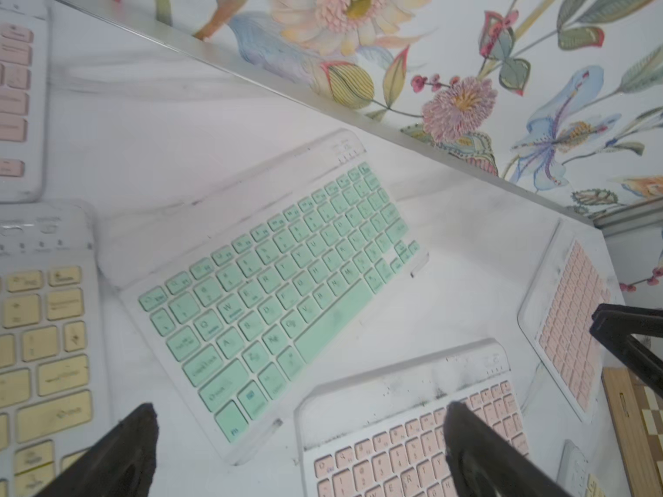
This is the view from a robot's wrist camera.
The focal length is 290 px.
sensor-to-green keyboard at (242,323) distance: 8 inches
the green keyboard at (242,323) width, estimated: 4 inches
